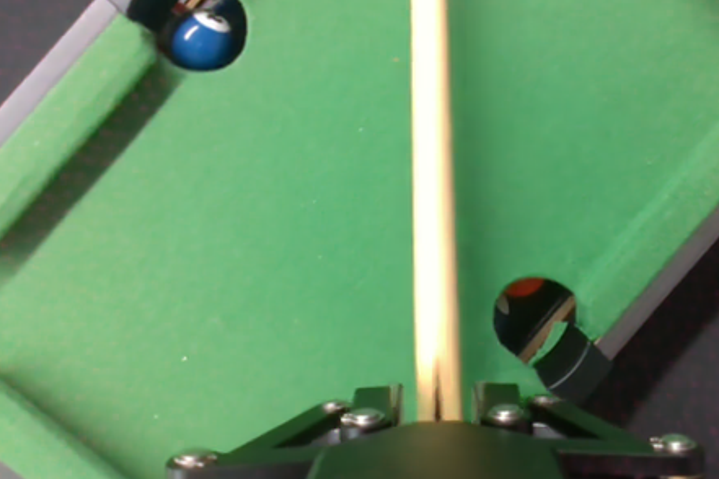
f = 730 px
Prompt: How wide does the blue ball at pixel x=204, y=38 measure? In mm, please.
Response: ~23mm

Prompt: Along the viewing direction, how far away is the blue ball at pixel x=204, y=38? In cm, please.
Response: ~28.3cm

